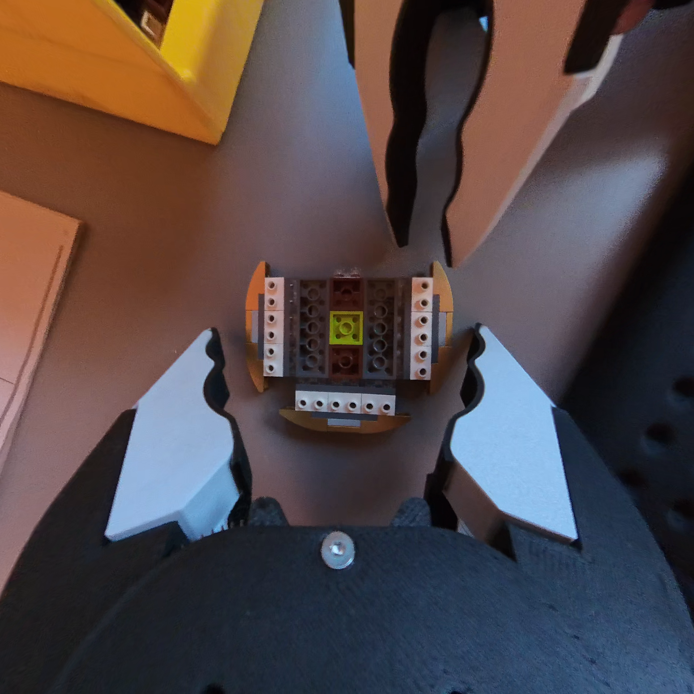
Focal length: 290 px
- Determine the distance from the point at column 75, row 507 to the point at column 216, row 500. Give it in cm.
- Approximately 2.7 cm.
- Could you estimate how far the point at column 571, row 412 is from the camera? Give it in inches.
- The depth is 5.3 in.
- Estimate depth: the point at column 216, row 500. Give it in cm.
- 6.7 cm from the camera.
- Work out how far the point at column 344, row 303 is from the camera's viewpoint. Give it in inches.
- Maybe 5.5 in.
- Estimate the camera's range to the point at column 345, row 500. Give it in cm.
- It's about 15.1 cm away.
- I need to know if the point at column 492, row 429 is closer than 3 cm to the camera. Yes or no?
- No
